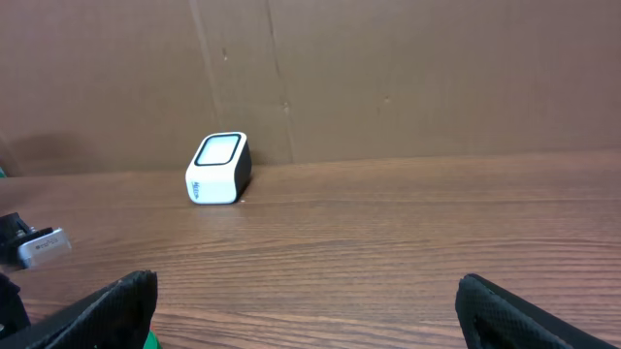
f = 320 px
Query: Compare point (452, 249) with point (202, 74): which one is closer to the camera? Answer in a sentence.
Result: Point (452, 249) is closer to the camera.
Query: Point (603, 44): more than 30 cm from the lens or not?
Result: yes
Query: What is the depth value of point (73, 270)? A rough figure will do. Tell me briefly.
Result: Maybe 42 cm.
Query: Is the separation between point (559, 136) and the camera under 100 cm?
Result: yes
